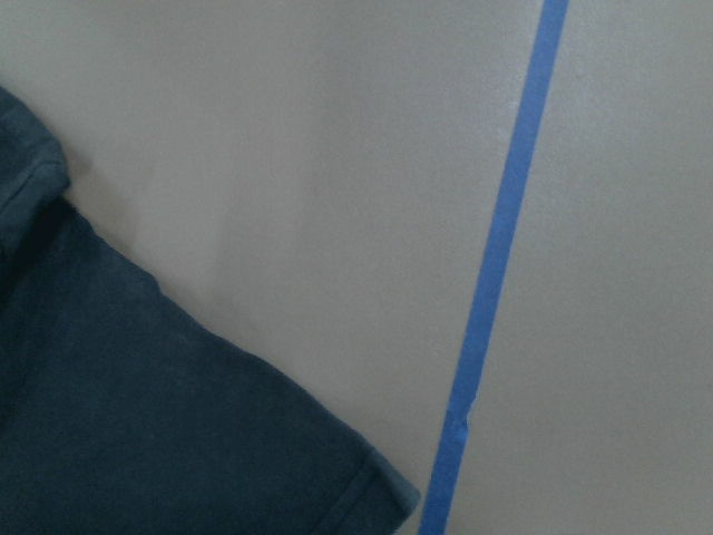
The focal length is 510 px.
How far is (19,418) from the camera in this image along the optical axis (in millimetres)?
215

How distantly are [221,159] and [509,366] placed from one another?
0.497 feet

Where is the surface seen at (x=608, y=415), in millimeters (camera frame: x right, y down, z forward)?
(98, 58, 202)

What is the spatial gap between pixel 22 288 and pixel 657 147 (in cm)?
27.2

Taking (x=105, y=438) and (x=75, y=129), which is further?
(x=75, y=129)

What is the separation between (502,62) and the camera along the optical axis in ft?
0.734

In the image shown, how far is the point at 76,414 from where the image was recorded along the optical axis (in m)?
0.218

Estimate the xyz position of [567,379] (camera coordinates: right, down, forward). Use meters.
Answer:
(0.083, 0.045, 0.205)

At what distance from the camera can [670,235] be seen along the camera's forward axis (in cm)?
20.8

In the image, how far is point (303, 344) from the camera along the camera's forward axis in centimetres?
21.6

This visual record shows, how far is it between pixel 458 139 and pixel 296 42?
86mm

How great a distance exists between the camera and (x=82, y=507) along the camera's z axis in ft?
0.701

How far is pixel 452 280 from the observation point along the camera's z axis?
0.700 feet

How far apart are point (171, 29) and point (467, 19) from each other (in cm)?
13.6

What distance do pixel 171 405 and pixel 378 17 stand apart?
19.2 centimetres

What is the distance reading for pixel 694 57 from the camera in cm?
21.7

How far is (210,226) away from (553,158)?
0.491ft

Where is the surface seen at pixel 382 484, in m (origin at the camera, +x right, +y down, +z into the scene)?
(0.010, 0.087, 0.204)

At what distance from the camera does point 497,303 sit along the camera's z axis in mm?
211

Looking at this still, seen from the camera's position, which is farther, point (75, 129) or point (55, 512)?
point (75, 129)
